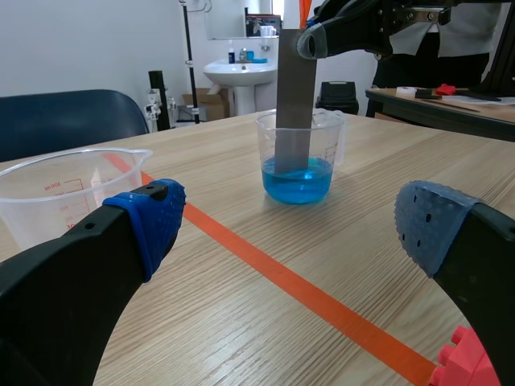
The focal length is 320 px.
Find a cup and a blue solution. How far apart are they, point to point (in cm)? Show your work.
Cup: at (299, 157), depth: about 31.5 cm
Blue solution: at (306, 185), depth: about 33.1 cm
Offset across the image: about 2.9 cm
Depth offset = 33.1 - 31.5 = 1.6 cm
Straight-line distance = sqrt(offset across the image^2 + depth offset^2) = sqrt(2.9^2 + 1.6^2) = 3.3 cm
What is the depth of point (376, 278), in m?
0.24
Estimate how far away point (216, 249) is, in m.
0.27
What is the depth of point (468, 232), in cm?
8.2
